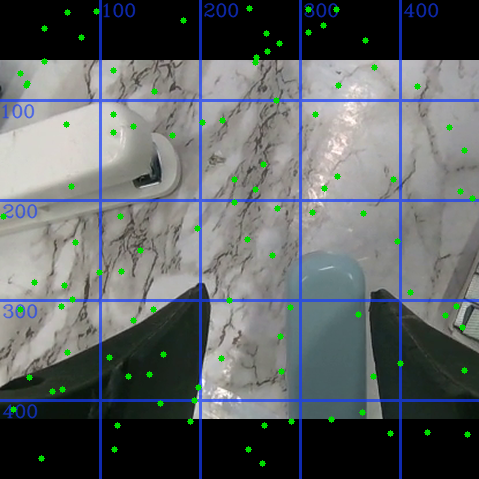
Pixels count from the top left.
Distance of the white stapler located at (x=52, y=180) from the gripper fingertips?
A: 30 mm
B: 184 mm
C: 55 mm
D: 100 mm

D

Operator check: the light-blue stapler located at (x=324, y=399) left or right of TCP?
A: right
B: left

A

